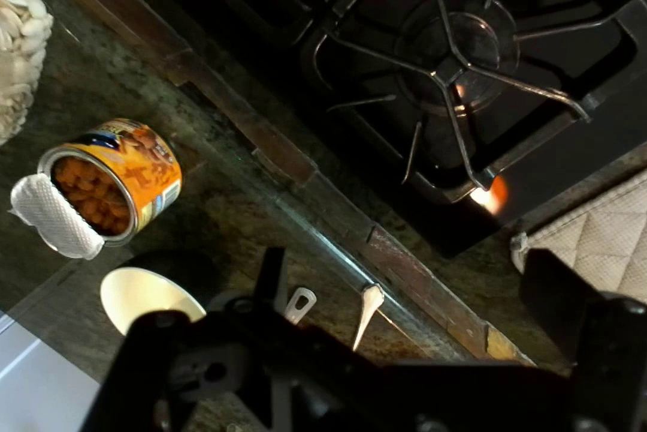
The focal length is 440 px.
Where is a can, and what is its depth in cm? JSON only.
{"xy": [126, 149], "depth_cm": 32.4}
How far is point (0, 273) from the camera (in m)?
0.561
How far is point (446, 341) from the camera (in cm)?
40.2
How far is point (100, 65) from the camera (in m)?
0.338
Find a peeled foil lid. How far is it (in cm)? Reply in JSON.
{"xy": [43, 209], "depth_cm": 34.1}
